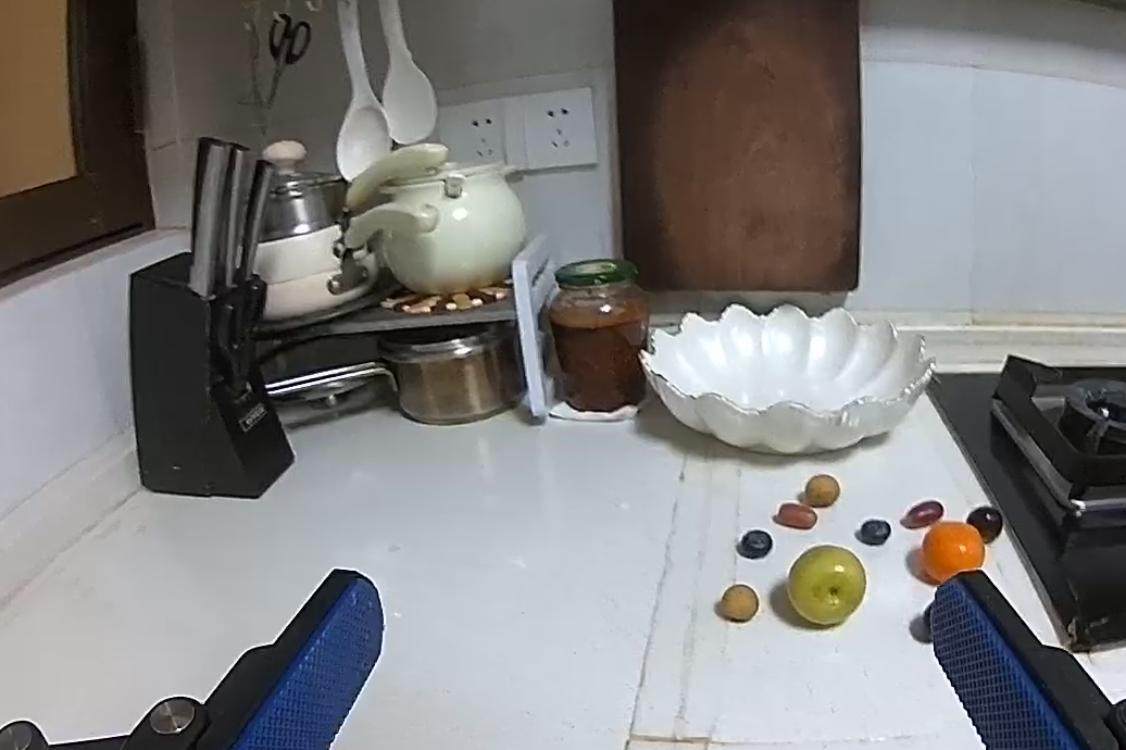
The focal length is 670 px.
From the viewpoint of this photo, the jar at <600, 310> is 649 mm away.
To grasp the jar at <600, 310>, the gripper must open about 93 mm.
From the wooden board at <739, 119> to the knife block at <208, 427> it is 620 mm.
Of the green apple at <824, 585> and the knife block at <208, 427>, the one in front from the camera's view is the green apple.
